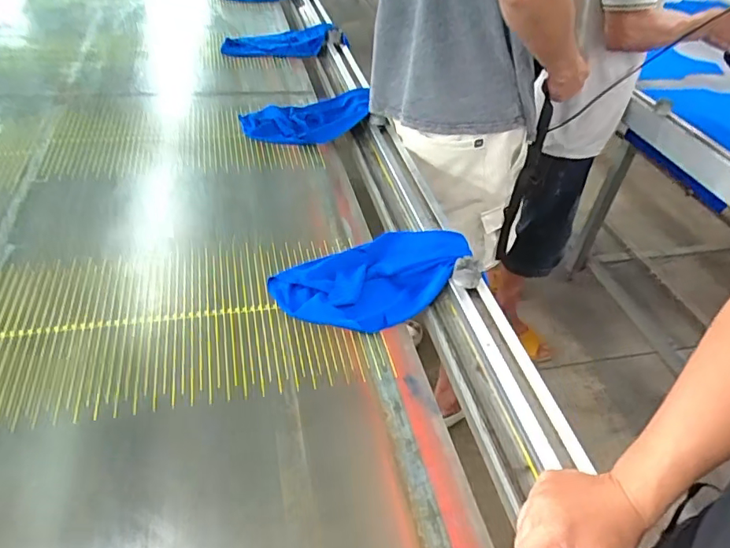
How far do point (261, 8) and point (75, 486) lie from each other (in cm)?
166.6

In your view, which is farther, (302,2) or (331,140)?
(302,2)

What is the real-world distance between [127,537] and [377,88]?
0.826m

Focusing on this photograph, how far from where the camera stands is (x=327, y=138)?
3.445 feet

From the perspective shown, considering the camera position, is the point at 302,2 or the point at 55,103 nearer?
the point at 55,103

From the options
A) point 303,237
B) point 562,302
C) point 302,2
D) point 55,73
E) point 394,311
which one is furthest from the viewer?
point 562,302

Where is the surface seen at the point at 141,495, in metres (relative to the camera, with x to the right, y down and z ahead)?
(-0.217, 0.215, 0.512)

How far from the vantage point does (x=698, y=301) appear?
1948 mm

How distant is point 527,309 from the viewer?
1.872 metres

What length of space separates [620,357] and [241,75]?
1461 millimetres

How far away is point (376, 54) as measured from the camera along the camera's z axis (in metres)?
0.991

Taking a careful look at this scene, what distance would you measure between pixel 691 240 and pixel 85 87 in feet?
7.444

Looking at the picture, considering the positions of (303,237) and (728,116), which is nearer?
(303,237)

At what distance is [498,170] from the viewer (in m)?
1.021

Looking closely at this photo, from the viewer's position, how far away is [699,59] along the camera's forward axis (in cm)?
161.8

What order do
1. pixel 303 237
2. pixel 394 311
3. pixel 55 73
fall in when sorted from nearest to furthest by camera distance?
1. pixel 394 311
2. pixel 303 237
3. pixel 55 73

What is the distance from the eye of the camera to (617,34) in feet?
3.823

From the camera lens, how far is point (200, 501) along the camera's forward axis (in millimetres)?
515

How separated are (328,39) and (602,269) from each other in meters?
1.310

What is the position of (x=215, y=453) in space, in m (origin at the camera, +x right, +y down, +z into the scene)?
(-0.156, 0.187, 0.549)

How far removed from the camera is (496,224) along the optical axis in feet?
3.567

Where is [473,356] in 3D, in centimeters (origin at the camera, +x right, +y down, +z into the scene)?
(13.8, 10.5, 67.3)

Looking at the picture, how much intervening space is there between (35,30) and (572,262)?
1853 mm
